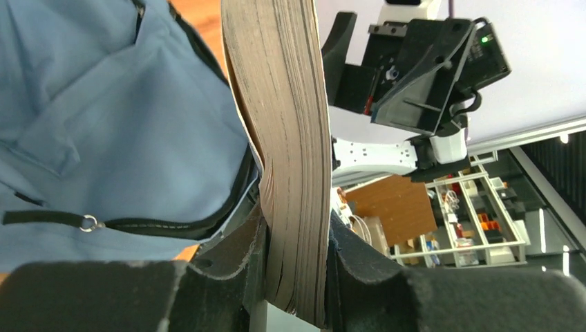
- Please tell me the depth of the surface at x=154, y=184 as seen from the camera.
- 11.6 in
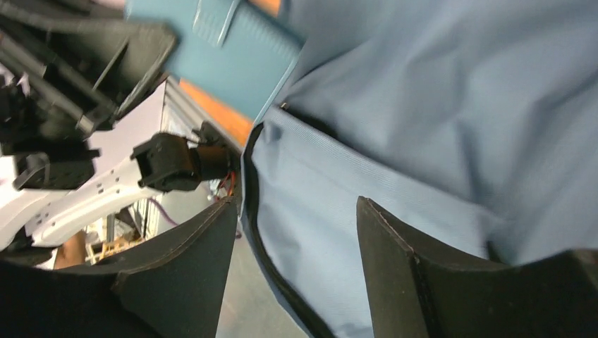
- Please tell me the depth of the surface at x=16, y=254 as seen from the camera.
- 17.3 in
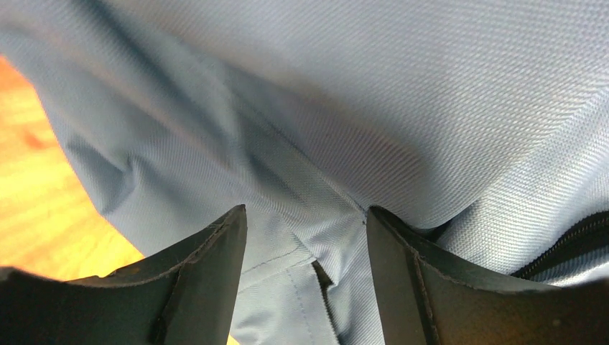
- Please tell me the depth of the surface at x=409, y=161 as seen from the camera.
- 4.2 in
